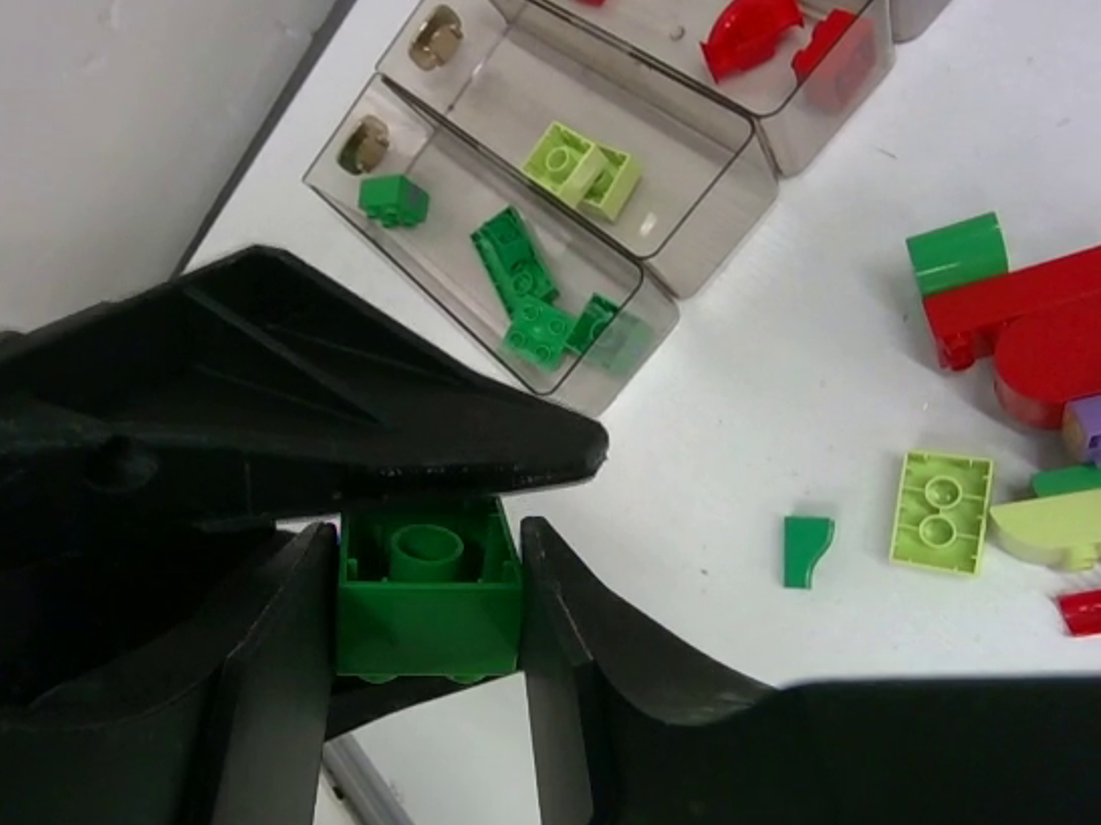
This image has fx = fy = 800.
Keeping the dark green brick near (426, 612) visible while masking the green block near (958, 251), from which side of the image should a card slide in: right or left?

right

Measuring each object's horizontal distance from the right edge of the image, which is farther, the dark green brick near (426, 612) or the green block near (958, 251)?

the dark green brick

In a depth image where larger numbers mean farther from the camera, which would have the smaller value, the dark green brick near (426, 612) or the green block near (958, 251)?

the dark green brick

Which side border of the image, left or right, has less space between it and the lime square near (940, 511)?

right

